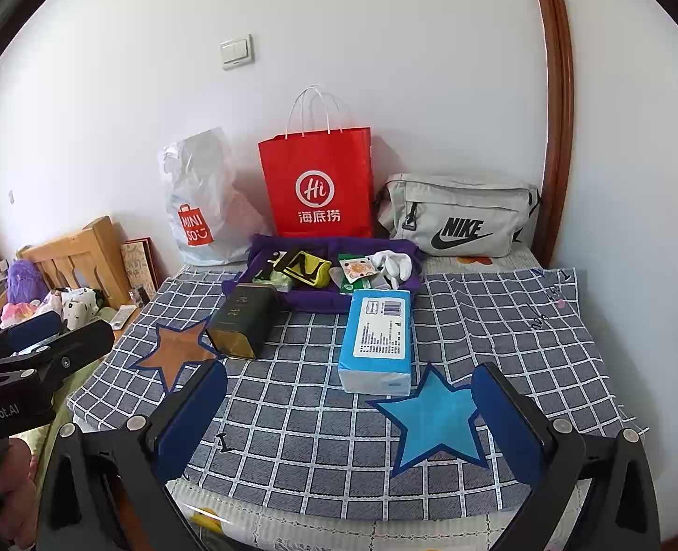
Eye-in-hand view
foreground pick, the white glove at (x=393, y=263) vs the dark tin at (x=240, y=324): The dark tin.
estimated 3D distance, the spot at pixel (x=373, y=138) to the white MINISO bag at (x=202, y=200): 42.1 cm.
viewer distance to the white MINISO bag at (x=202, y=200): 55.5 cm.
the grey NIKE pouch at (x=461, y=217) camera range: 56.9 cm.
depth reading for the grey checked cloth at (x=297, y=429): 32.2 cm.
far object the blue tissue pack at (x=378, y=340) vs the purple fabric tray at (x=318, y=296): The purple fabric tray.
